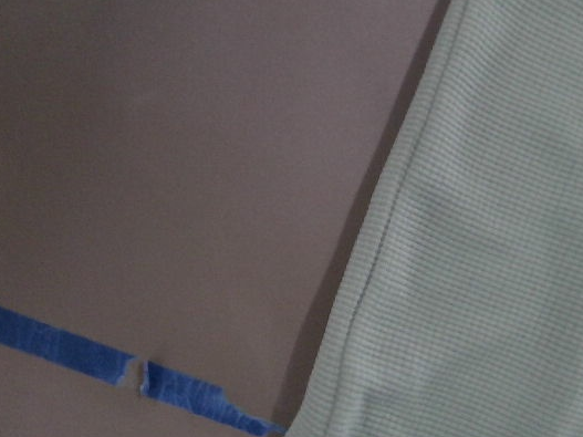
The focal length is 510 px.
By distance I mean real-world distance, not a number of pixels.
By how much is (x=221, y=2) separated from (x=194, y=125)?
0.037 m

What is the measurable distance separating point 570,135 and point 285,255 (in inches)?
3.85

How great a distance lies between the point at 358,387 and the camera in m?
0.153

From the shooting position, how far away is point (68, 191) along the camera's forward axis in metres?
0.148

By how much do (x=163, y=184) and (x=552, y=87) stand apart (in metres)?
0.125

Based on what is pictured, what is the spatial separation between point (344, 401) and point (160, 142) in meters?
0.094

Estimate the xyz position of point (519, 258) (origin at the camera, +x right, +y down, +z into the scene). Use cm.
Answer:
(7.2, 1.3, 16.3)

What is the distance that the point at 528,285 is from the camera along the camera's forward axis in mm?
163

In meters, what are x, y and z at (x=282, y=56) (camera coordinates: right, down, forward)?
(-0.003, -0.048, 0.154)

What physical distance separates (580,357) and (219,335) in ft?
0.374

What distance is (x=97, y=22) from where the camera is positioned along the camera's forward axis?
0.488ft

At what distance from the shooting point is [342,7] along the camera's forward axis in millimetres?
156

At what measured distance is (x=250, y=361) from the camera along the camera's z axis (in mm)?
154

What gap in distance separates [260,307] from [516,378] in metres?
0.084

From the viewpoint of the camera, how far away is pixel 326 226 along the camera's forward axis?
0.512ft

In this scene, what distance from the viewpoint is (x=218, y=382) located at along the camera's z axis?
15.4 centimetres

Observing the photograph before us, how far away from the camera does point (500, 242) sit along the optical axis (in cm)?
16.2

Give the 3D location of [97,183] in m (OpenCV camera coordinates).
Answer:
(-0.056, -0.010, 0.149)
